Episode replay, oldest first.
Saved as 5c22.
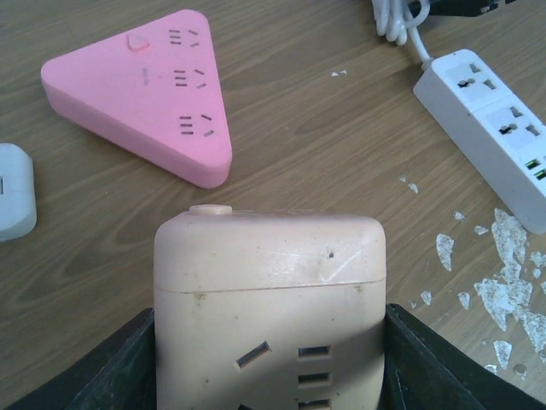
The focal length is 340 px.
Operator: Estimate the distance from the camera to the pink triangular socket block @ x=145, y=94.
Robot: The depth is 22.6 centimeters.
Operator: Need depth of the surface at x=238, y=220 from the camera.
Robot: The surface at x=238, y=220 sits about 8.0 centimeters away.
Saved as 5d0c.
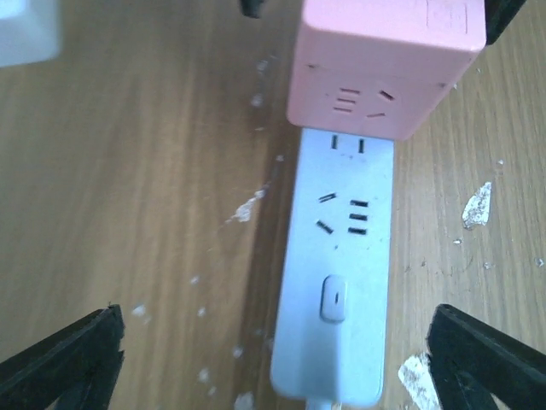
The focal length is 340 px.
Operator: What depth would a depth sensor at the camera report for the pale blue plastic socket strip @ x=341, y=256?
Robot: Close to 14.1 centimeters.
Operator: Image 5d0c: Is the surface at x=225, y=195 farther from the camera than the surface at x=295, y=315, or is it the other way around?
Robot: The more distant is the surface at x=225, y=195.
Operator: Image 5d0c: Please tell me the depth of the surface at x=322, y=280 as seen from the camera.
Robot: Maybe 13.8 centimeters.
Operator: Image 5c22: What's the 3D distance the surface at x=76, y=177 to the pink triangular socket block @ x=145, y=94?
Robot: Looks like 7.9 centimeters.
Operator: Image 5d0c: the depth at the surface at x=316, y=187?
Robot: Somewhere near 15.0 centimeters.
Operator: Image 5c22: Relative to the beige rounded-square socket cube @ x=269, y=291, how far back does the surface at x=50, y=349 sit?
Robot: I'd say 12.0 centimeters.
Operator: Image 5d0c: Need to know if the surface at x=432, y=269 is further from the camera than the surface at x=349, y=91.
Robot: Yes.
